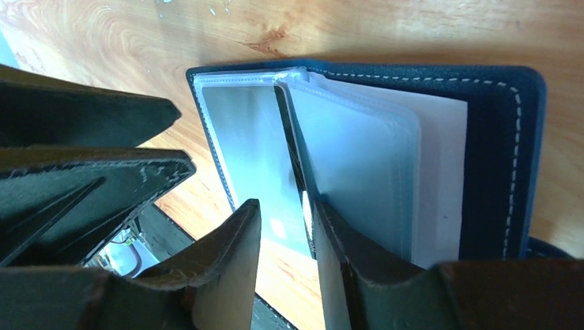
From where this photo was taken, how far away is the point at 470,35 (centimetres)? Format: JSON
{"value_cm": 8.5}

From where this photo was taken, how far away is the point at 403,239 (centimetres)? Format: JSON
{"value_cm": 11.4}

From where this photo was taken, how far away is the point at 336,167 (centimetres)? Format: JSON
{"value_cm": 12.4}

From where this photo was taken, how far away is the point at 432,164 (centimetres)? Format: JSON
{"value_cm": 9.8}

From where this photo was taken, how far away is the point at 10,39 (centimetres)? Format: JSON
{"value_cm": 50.4}

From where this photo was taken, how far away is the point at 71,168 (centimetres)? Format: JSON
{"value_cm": 12.1}

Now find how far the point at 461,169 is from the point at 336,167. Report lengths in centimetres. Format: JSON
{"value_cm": 4.3}

